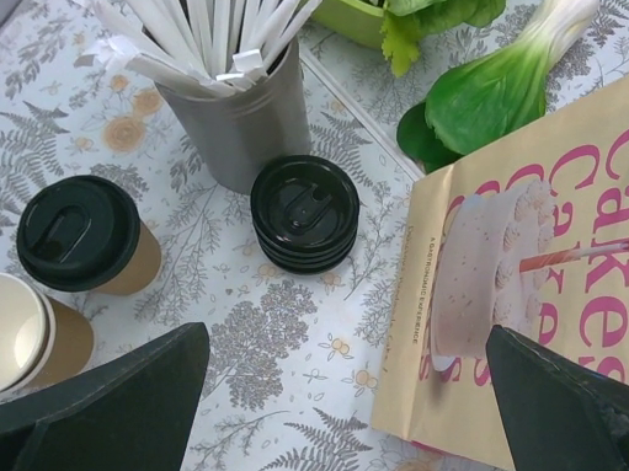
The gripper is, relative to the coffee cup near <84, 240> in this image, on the right.
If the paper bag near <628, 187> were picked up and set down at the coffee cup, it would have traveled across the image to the left.
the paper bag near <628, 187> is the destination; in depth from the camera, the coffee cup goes closer
